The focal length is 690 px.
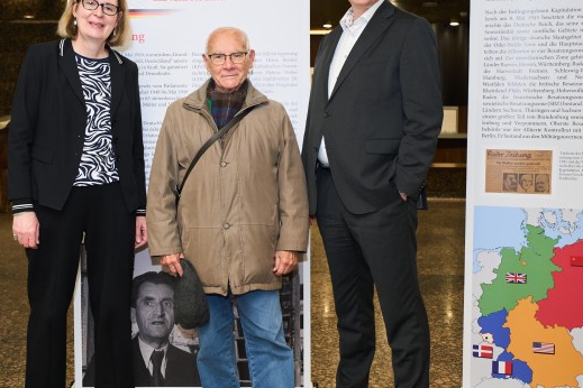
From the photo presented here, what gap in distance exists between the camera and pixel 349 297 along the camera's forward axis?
2698 mm

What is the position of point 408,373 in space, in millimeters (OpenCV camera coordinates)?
(422, 651, 2554)

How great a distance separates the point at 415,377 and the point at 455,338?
4.98 feet

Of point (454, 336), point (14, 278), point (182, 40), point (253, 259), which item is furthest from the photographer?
point (14, 278)

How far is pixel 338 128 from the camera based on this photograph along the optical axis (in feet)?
8.11

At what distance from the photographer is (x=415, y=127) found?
2353 mm

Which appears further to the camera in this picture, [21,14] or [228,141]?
[21,14]

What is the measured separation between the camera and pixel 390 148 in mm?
2413

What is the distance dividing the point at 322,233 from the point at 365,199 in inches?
12.0

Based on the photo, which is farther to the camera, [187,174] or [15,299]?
[15,299]

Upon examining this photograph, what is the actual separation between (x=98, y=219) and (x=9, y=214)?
6.81 meters

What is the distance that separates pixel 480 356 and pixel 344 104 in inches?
47.8

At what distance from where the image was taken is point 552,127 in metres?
2.72

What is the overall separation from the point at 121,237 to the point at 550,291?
1.69 metres

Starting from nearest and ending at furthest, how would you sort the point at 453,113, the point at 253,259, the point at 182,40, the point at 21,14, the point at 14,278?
the point at 253,259
the point at 182,40
the point at 14,278
the point at 21,14
the point at 453,113

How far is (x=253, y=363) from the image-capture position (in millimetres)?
2497

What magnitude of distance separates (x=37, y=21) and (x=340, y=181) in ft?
32.7

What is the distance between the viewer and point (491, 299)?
2.85m

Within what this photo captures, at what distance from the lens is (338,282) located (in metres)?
2.68

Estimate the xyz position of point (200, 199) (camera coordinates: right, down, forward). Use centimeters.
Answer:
(-31, 2, 236)

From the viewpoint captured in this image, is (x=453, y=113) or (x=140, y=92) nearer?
(x=140, y=92)

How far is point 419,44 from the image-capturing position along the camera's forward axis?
239 centimetres

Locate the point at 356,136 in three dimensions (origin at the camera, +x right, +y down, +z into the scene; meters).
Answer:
(0.23, -0.21, 2.44)
